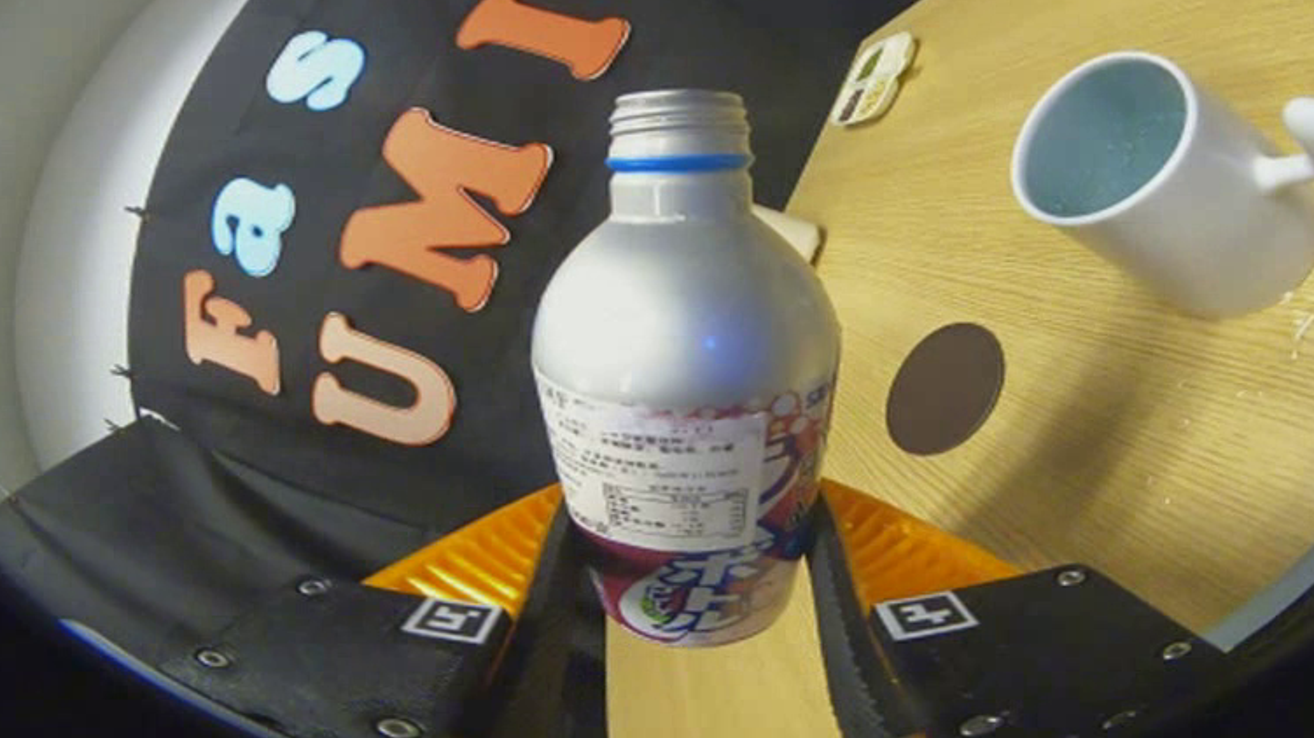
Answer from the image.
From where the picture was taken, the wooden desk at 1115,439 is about 13.9 centimeters away.
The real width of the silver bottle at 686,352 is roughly 5.6 centimeters.
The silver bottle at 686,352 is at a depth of 9.0 centimeters.
